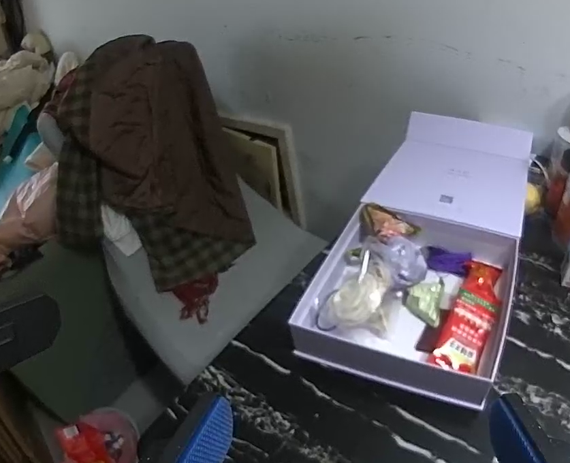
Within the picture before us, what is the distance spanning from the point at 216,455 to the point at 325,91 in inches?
37.45

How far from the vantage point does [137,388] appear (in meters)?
1.309

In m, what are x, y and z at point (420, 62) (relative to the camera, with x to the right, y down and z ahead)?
(0.250, -0.338, 0.749)

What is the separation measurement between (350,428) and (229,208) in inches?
30.18

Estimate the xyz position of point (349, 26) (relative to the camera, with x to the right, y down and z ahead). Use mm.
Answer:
(118, -439, 810)

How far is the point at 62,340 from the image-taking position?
104.7cm

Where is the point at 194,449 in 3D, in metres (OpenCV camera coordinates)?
(-0.024, 0.051, 0.090)

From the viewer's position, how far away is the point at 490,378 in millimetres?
346

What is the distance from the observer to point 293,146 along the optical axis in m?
1.152

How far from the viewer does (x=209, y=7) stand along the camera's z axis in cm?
105.1

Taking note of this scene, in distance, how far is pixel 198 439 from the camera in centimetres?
9.3

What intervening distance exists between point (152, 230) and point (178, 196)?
0.346 ft

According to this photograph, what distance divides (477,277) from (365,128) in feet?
1.837

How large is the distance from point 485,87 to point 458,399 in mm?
571

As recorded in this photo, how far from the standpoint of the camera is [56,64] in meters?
2.038

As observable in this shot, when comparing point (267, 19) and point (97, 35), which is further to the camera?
point (97, 35)

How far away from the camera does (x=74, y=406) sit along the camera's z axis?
1146 mm

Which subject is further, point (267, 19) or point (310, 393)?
point (267, 19)

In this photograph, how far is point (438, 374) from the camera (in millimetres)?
369

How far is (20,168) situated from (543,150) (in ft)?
5.389

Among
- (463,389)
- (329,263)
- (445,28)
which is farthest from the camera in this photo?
(445,28)

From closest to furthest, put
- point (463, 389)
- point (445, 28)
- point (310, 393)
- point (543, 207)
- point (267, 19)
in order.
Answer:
point (463, 389), point (310, 393), point (543, 207), point (445, 28), point (267, 19)

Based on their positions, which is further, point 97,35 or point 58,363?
point 97,35
